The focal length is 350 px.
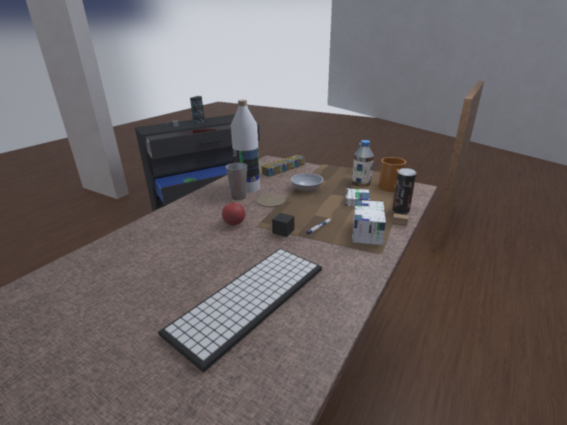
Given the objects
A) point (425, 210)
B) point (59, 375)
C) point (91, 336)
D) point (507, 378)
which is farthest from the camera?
point (507, 378)

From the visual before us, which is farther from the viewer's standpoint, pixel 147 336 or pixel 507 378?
pixel 507 378

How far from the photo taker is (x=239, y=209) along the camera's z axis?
0.996 meters

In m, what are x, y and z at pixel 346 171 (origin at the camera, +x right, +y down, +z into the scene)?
(0.256, -0.169, 1.408)

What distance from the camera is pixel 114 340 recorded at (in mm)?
644

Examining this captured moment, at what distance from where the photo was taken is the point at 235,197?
1173mm

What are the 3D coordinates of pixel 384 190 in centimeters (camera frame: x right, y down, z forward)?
(35.9, -7.7, 122.7)

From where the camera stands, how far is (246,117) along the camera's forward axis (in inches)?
44.36

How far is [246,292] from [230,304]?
0.164ft

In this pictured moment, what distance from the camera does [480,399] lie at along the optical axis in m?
1.274

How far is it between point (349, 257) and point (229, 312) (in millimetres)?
341

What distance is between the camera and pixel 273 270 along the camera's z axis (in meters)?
0.800

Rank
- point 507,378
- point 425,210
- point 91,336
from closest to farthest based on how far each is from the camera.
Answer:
1. point 91,336
2. point 425,210
3. point 507,378

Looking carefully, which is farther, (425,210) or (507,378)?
(507,378)

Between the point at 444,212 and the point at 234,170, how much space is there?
1399 mm

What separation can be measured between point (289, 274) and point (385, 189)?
601 mm

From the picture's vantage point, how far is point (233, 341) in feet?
2.038

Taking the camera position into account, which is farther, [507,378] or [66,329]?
[507,378]

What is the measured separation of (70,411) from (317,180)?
96.3 centimetres

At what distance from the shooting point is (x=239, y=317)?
668 millimetres

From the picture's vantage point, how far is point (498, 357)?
1.436m

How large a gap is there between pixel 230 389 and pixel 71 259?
22.92 inches

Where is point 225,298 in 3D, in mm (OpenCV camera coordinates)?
(-121, 179, 717)
